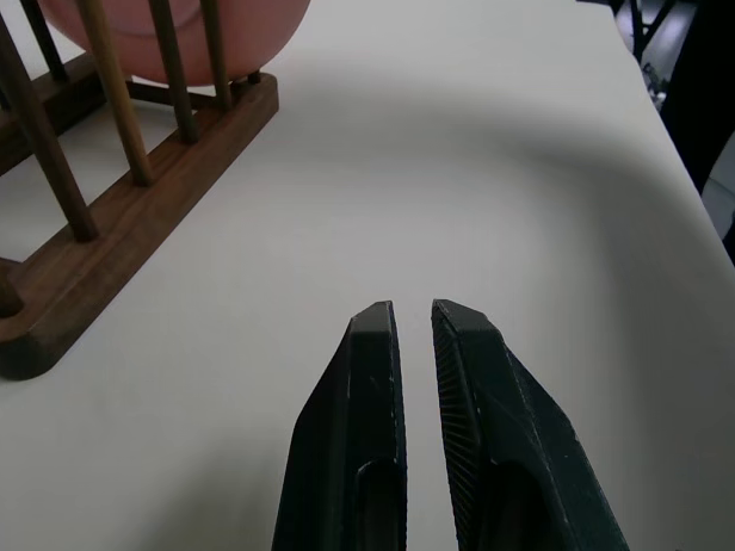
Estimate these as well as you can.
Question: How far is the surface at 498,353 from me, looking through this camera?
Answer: ~7.5 cm.

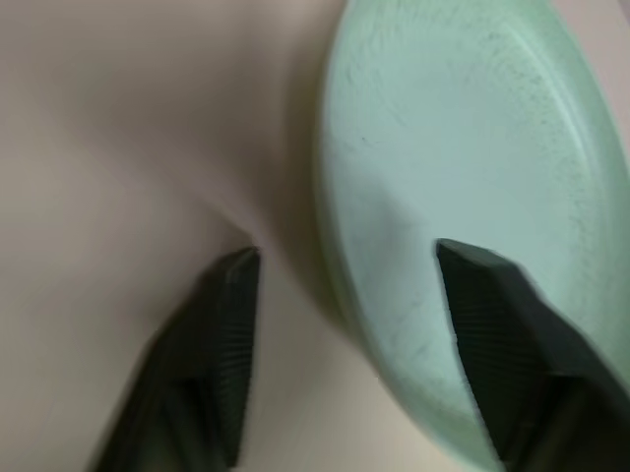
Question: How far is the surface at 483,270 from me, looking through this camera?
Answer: ~7.8 cm.

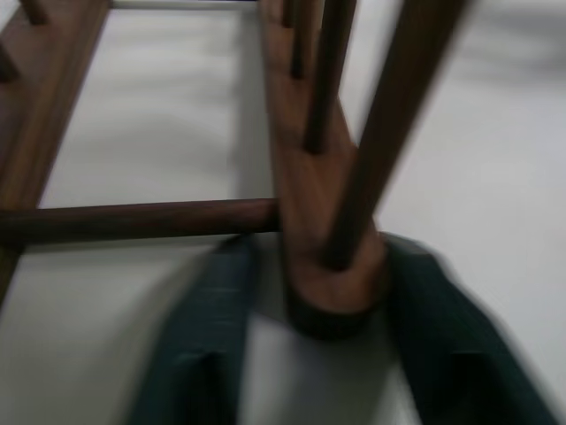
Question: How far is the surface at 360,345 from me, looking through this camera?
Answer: ~9.0 cm.

